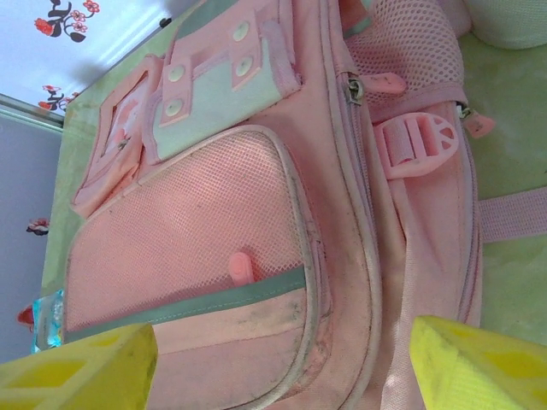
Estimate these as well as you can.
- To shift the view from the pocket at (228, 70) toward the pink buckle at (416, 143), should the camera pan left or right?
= right
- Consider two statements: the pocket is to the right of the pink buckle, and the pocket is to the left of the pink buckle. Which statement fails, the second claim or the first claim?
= the first claim
